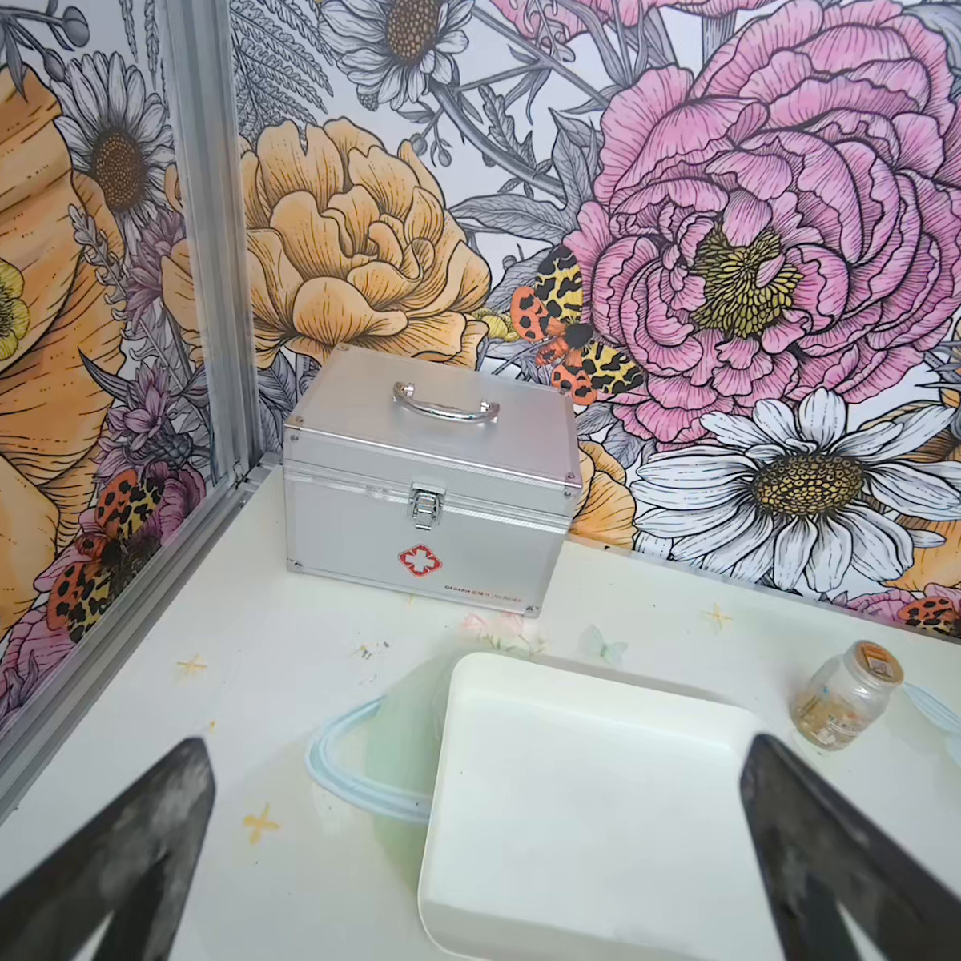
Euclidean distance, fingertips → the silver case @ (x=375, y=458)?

~36.9 cm

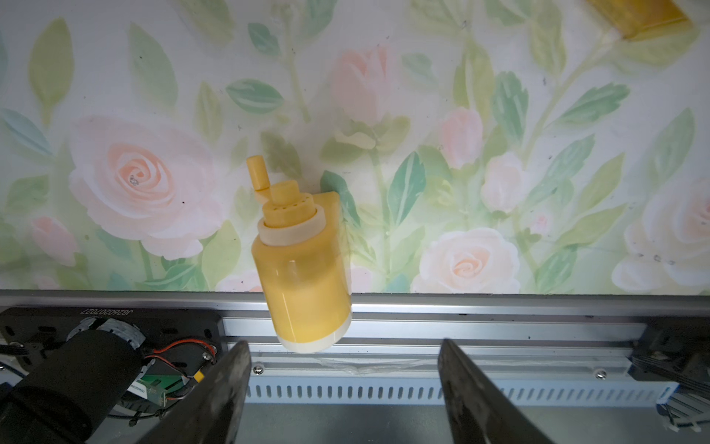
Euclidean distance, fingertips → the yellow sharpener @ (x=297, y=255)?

~4.6 cm

